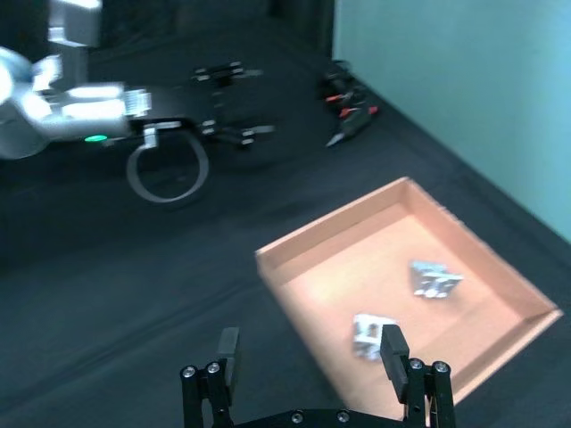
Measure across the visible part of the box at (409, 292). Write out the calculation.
Physical size: about 20.1 cm
Edges: (349, 204), (474, 388)
Size in the image = sqrt((474 - 349)^2 + (388 - 204)^2) = 222 px
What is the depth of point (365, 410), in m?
0.293
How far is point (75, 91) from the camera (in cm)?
32.7
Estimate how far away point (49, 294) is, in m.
0.355
